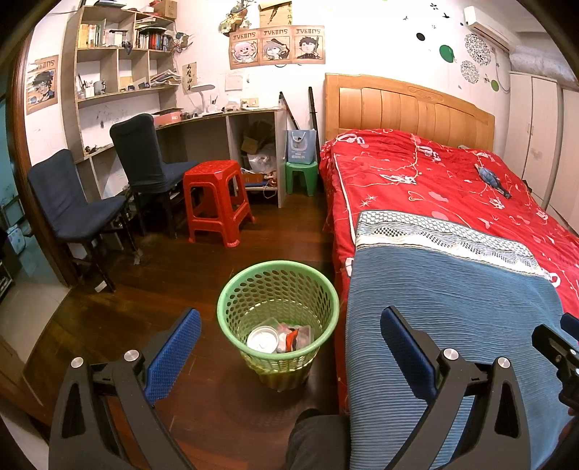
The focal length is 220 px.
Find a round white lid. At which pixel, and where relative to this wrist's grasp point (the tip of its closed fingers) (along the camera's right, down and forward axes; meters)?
(262,340), offset (-0.072, 0.230, 0.454)

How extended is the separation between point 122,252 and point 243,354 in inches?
54.22

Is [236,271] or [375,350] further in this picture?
[236,271]

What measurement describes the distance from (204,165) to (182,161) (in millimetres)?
1005

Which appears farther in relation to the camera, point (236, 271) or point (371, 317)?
point (236, 271)

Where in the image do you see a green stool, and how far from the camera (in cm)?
(302,175), 179.2 cm

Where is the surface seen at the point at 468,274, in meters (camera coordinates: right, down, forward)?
(0.387, 0.061, 0.365)

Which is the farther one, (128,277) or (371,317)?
(128,277)

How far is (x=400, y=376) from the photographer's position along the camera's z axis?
22.3 centimetres

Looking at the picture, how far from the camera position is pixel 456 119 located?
1339 millimetres

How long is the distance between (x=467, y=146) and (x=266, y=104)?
1916 mm

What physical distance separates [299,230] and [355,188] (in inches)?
28.39

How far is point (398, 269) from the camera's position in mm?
396

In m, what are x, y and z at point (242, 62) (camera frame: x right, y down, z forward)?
(-0.410, -1.625, 1.439)

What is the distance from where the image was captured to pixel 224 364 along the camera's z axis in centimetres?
73.6

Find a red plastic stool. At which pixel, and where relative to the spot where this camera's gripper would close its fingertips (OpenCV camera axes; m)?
[217, 199], offset (-0.397, -0.297, 1.055)

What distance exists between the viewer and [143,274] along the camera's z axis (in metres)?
1.122

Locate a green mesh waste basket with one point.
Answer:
[278,281]

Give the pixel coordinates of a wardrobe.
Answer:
(542,144)

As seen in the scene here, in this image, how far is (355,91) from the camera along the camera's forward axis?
1.423 m

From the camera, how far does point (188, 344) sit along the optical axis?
93 millimetres

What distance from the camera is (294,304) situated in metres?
0.646
